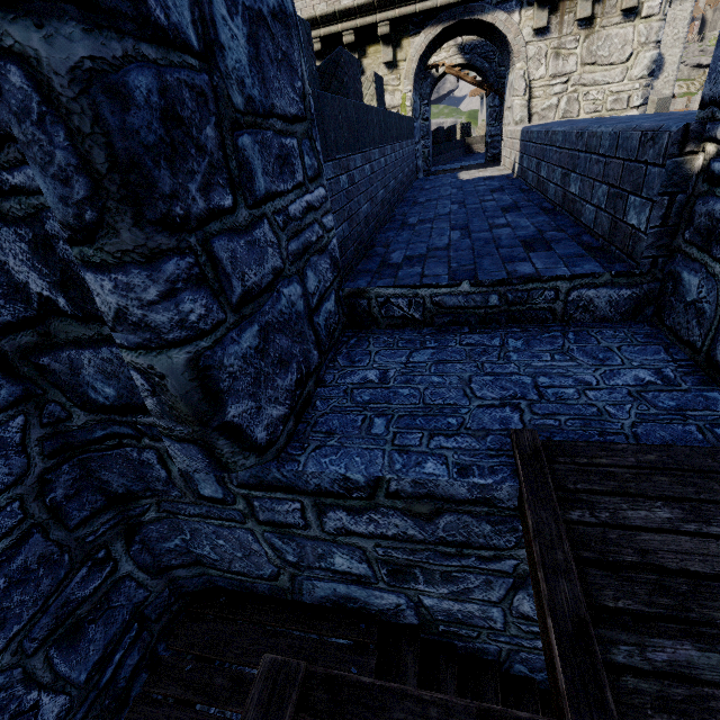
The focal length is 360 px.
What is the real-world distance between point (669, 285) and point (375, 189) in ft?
13.1

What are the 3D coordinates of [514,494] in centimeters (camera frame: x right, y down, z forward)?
(86, 75, 201)

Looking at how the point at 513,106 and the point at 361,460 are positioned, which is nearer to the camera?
the point at 361,460

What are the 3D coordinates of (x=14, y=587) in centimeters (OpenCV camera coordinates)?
(-221, 145, 229)

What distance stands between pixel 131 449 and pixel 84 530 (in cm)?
77

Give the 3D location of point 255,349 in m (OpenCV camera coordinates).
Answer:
(-0.60, -0.06, 2.08)

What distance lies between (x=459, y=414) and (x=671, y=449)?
3.81ft

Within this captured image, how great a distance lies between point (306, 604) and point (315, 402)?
6.37ft

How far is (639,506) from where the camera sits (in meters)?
1.75

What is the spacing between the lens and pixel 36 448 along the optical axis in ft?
7.77

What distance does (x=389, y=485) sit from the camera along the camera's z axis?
220 cm

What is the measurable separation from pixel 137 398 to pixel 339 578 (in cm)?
209

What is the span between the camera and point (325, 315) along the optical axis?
3211 mm

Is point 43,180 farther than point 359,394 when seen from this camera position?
No

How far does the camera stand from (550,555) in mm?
1579

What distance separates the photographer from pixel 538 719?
1.16m

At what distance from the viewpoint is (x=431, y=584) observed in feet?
8.83

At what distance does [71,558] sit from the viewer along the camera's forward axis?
8.65ft

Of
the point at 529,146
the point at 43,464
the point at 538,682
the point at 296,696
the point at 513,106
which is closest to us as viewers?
the point at 296,696

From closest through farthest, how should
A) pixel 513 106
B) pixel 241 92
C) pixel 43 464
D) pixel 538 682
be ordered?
1. pixel 241 92
2. pixel 43 464
3. pixel 538 682
4. pixel 513 106

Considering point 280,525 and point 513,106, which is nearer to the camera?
point 280,525

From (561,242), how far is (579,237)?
0.31m

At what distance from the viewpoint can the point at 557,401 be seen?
8.17 feet
